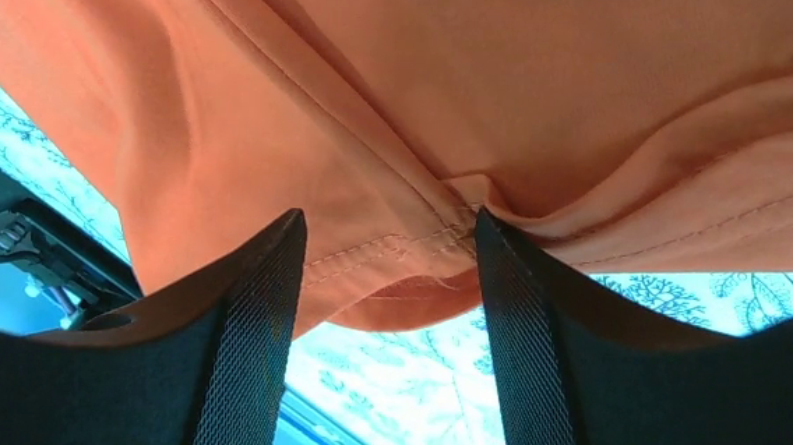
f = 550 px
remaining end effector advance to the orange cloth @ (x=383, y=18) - 0.007 meters
